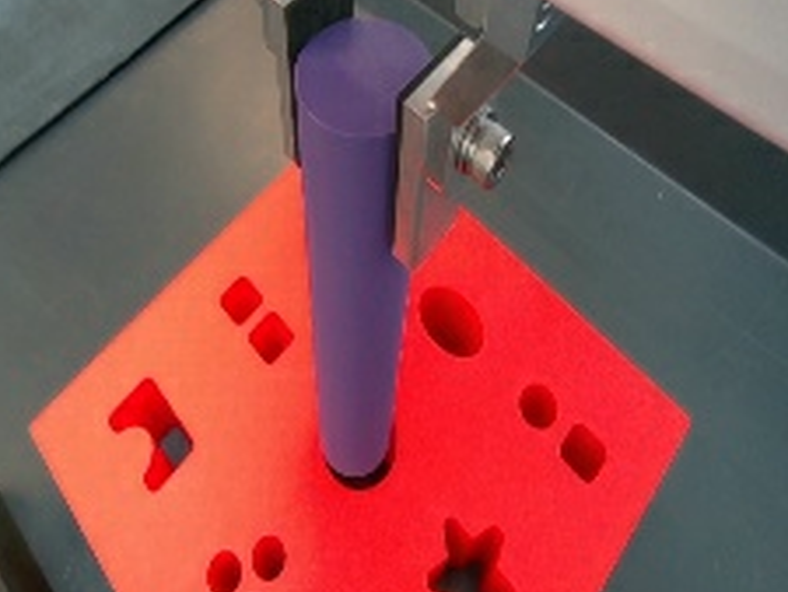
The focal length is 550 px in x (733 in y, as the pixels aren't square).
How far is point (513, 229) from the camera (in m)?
0.368
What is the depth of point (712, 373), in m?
0.321
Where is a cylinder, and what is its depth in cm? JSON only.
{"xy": [351, 78], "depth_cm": 12.3}
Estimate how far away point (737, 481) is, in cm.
29.5
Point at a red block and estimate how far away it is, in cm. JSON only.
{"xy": [264, 590], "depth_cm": 23.5}
